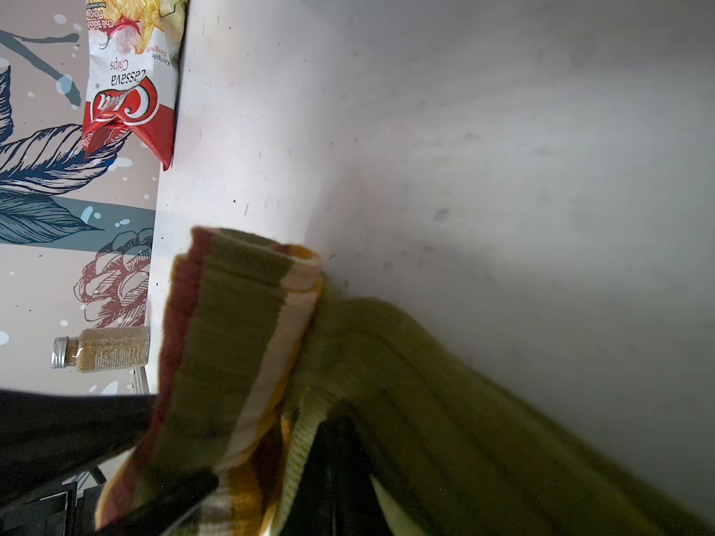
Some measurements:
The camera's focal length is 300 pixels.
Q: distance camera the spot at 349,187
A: 10.4 centimeters.
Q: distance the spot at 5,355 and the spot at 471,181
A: 75.7 centimeters.
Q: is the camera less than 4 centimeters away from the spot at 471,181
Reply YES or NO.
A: NO.
